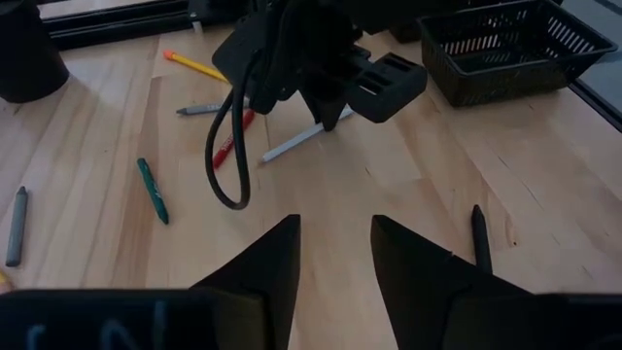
Q: Which side of the grey crayon at (16, 238) needs a block so the yellow pencil at (171, 56) can't slide sideways into it, left or right, from the camera's view?
a. right
b. left
A: a
Q: With a depth crop keeping only points closer than some threshold, which of the grey crayon at (16, 238) or the yellow pencil at (171, 56) could be kept while the other is removed?
a. the yellow pencil
b. the grey crayon
A: b
Q: Numbering the items starting from the image's left edge, which gets number 1, the grey crayon at (16, 238) or the dark pen at (148, 178)?
a. the dark pen
b. the grey crayon
A: b
Q: Hit the dark pen at (148, 178) from its right side, as seen in the image: would it move toward the picture's middle?
a. no
b. yes
A: a
Q: If you stood in front of the camera looking at it, would the yellow pencil at (171, 56) be on your left?
a. yes
b. no
A: b
